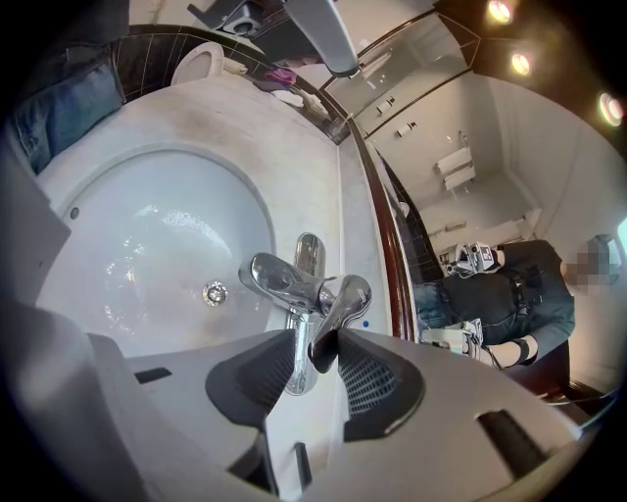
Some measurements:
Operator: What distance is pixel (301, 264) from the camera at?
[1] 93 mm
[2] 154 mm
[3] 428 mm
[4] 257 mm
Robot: [4]
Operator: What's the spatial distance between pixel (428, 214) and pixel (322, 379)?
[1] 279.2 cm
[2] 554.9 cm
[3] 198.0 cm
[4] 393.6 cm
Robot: [3]
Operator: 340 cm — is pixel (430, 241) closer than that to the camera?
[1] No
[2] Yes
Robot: [2]
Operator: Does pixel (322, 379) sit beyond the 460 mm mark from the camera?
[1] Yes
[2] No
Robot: [2]
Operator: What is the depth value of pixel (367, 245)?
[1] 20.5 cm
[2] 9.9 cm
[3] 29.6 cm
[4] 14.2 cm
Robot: [3]
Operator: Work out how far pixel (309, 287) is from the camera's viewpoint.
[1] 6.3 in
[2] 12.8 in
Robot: [1]
